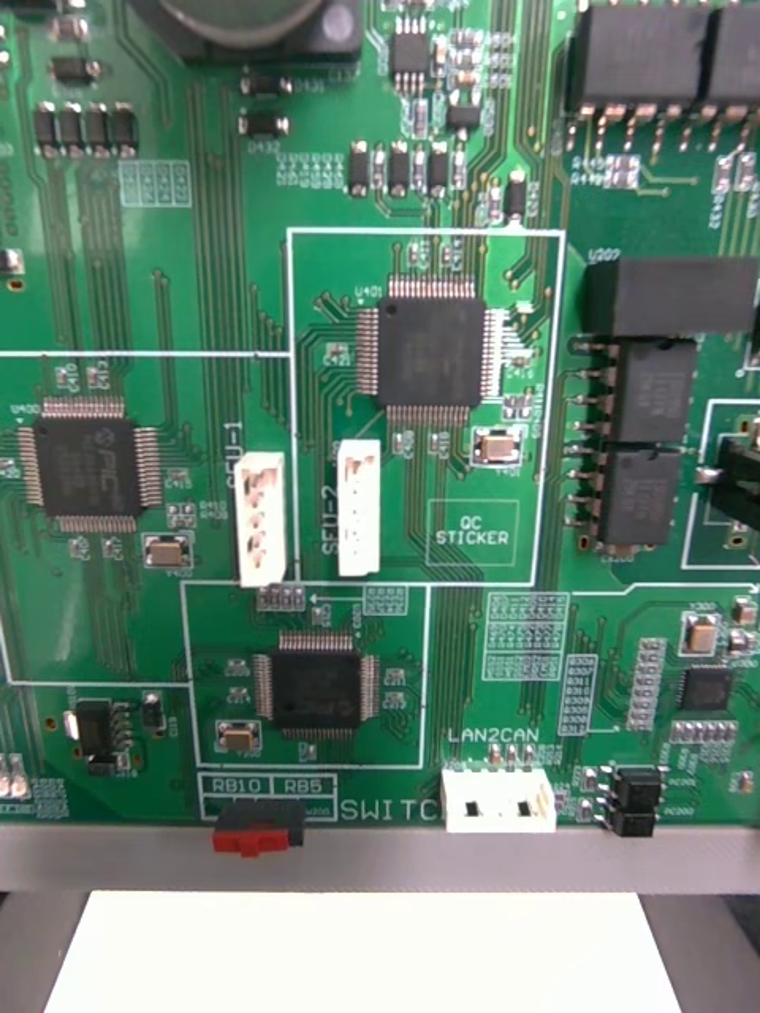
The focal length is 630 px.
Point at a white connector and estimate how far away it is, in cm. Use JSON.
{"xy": [357, 466], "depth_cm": 6.0}
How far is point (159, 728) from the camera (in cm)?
7.1
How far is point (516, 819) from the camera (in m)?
0.069
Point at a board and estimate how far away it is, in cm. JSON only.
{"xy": [214, 269], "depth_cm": 5.7}
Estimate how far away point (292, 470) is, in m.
0.062
